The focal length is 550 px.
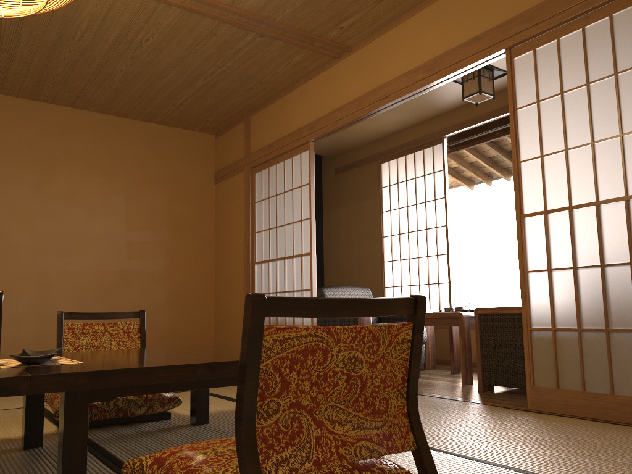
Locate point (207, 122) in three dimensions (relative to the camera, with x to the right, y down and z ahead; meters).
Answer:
(-1.13, -1.30, 5.68)

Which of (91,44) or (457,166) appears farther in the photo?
(457,166)

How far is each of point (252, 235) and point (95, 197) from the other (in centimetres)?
155

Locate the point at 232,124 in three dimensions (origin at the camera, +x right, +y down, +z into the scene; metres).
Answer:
(-0.87, -1.28, 5.72)

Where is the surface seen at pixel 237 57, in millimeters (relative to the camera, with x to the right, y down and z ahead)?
(-607, -1484, 4255)

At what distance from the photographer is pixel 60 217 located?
5.06 metres

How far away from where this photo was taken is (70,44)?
401 centimetres

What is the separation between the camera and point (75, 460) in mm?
1586

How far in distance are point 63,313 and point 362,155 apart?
4320mm

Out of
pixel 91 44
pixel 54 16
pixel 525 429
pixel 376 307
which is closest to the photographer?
pixel 376 307

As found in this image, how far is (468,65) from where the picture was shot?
3216mm

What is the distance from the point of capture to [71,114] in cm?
521

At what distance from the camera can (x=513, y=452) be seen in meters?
1.96

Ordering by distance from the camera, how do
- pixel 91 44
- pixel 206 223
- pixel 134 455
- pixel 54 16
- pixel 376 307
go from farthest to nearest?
pixel 206 223 → pixel 91 44 → pixel 54 16 → pixel 134 455 → pixel 376 307

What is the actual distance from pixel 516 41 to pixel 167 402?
8.58ft

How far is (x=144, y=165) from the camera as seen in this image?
5.57 meters

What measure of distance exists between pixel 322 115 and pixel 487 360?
227 centimetres

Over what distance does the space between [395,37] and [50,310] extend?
374cm

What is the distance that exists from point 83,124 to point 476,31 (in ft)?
12.4

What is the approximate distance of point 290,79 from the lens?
4.67m

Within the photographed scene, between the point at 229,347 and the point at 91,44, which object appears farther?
the point at 91,44

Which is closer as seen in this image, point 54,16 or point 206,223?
point 54,16

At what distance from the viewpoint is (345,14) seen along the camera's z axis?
3.68 meters
